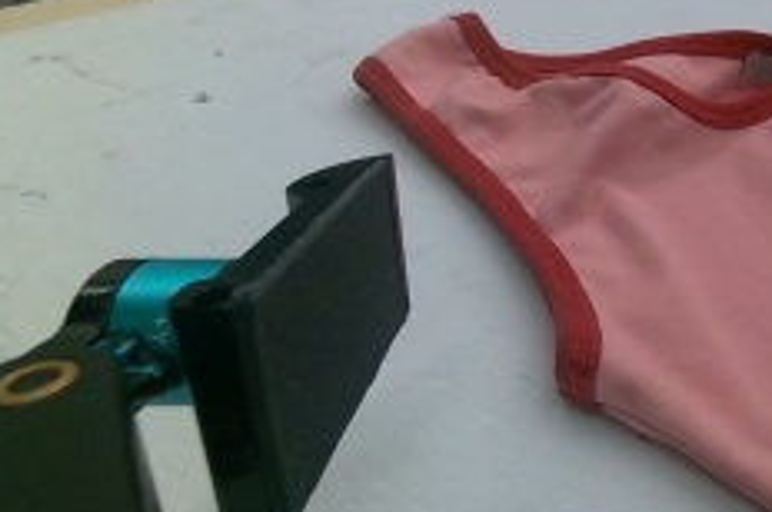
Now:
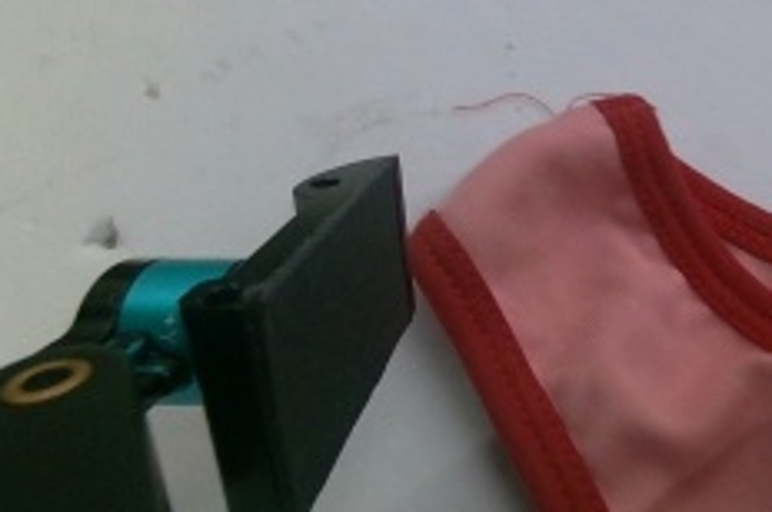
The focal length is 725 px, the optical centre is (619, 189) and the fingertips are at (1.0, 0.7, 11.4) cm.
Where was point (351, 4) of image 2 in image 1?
[321, 19]
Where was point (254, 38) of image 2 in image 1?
[270, 34]
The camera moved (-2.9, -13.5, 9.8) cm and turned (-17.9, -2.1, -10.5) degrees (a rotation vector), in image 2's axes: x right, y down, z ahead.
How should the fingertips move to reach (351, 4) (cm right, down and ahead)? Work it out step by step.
Same point in image 1: (321, 19)
Lens distortion: small
With the camera's turn undone = (321, 19) rotated by (17.9, 2.1, 10.5) degrees = (373, -302)
Parallax in y = -302 - 4 = -306 px
Pixels from centre = -302 - 189 = -491 px
Depth = (focal length · move down - pixels from centre · move ahead) / parallax = (725 · (-13.5) - (-491) · 9.8) / (-306) = (-9787.5 - (-4811.8)) / (-306) = -4975.7 / (-306) = 16.3 cm
Right of the camera = (x - centre x) · depth / focal length = (351 - 619) · 16.3 / 725 = -6.0 cm
Down from the camera = (y - centre y) · depth / focal length = (4 - 189) · 16.3 / 725 = -4.2 cm
From the fingertips = (right, down, depth) - fingertips = (-6.0, -4.2, 16.3) - (1.0, 0.7, 11.4) = (-7.0, -4.9, 4.9) cm
Would closing now pinch that exact spot? no
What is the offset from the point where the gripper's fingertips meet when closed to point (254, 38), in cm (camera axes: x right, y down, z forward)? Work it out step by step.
Same point in image 1: (270, 34)
Lens distortion: small
With the camera's turn undone = (270, 34) rotated by (17.9, 2.1, 10.5) degrees = (316, -293)
Parallax in y = -293 - 38 = -331 px
Pixels from centre = -293 - 189 = -482 px
Depth = (focal length · move down - pixels from centre · move ahead) / parallax = (725 · (-13.5) - (-482) · 9.8) / (-331) = (-9787.5 - (-4723.6)) / (-331) = -5063.9 / (-331) = 15.3 cm
Right of the camera = (x - centre x) · depth / focal length = (254 - 619) · 15.3 / 725 = -7.7 cm
Down from the camera = (y - centre y) · depth / focal length = (38 - 189) · 15.3 / 725 = -3.2 cm
From the fingertips = (right, down, depth) - fingertips = (-7.7, -3.2, 15.3) - (1.0, 0.7, 11.4) = (-8.7, -3.9, 3.9) cm
Would closing now pinch that exact spot? no
